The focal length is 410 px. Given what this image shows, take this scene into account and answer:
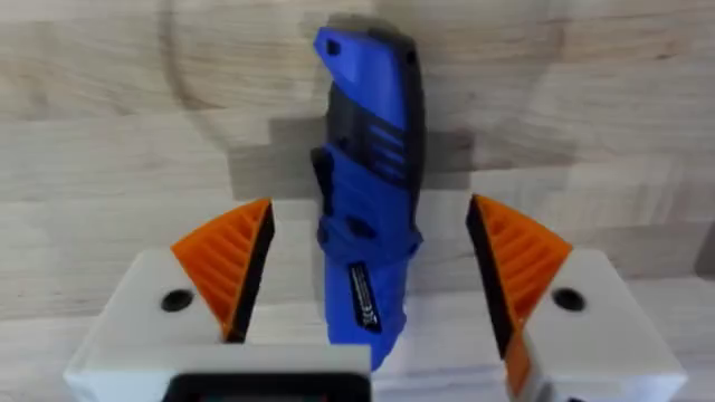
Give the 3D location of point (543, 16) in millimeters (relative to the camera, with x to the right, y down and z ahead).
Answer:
(87, -86, 197)

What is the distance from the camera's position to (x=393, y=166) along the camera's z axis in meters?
0.190

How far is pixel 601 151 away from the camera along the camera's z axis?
23.2cm

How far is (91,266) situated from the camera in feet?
0.846

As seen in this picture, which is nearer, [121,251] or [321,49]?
[321,49]

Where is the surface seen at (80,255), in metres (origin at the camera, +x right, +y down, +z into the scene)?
(-0.175, 0.037, 0.253)

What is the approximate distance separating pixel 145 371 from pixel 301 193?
135 mm

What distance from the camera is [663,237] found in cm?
26.2

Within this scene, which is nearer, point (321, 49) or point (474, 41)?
point (321, 49)

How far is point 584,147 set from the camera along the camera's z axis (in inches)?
9.06

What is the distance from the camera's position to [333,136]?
191mm

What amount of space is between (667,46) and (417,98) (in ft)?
0.441

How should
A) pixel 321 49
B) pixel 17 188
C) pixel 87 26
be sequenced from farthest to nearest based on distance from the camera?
1. pixel 17 188
2. pixel 87 26
3. pixel 321 49

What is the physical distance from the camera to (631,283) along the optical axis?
28.0 cm

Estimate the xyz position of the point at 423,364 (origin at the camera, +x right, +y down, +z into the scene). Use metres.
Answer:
(0.047, 0.130, 0.313)

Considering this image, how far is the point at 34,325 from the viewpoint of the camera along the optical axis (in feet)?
0.921

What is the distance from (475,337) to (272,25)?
0.249 metres

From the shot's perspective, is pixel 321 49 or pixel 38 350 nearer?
pixel 321 49

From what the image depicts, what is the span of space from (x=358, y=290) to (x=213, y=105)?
12.3 centimetres

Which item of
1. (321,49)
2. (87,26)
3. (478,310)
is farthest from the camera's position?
(478,310)

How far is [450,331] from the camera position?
0.296m

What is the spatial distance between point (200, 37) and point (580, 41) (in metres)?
0.186
